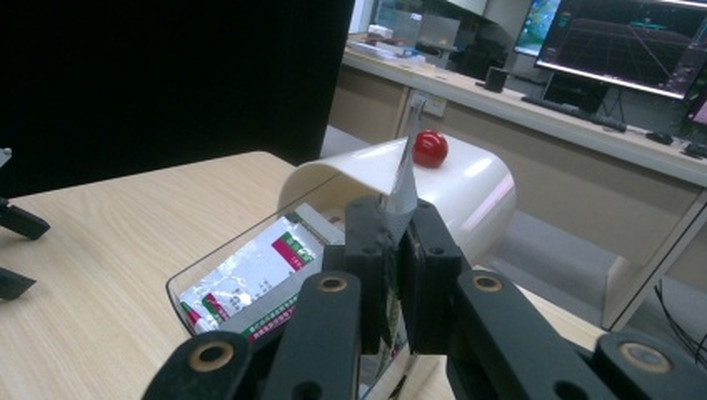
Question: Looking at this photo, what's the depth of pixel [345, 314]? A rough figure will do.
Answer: Somewhere near 6 cm.

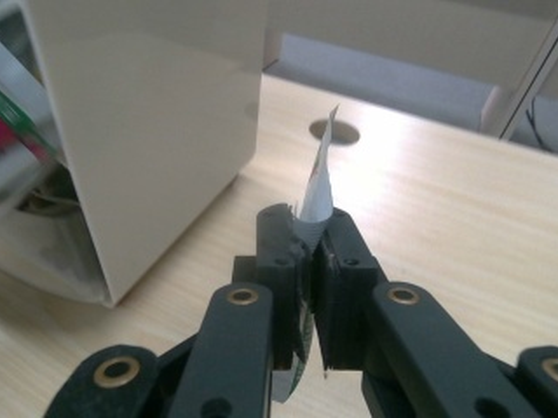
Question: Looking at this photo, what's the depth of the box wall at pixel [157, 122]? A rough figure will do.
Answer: Somewhere near 16 cm.

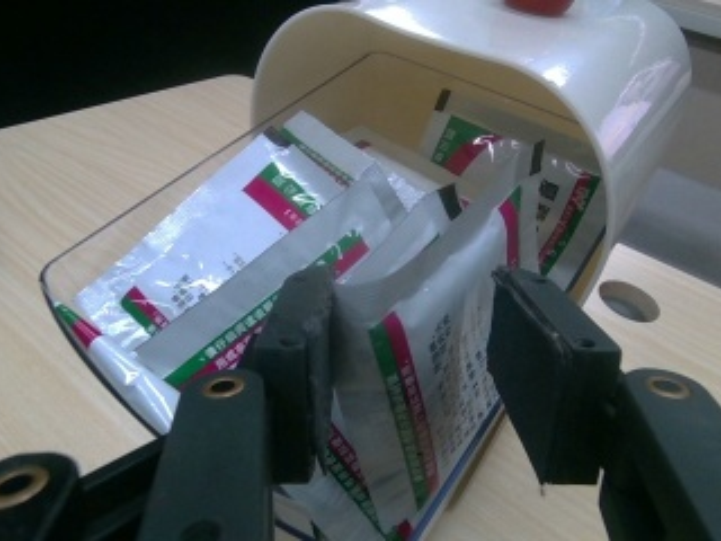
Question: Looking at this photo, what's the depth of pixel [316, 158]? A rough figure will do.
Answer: Somewhere near 17 cm.

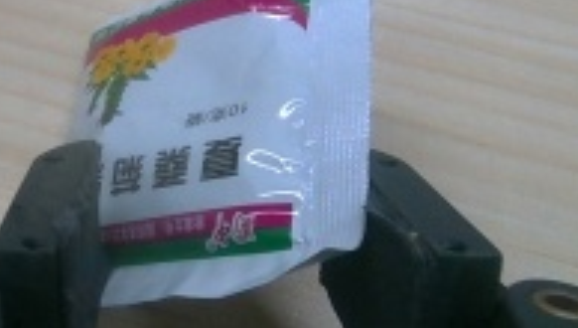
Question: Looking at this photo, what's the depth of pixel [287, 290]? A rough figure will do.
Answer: Somewhere near 13 cm.

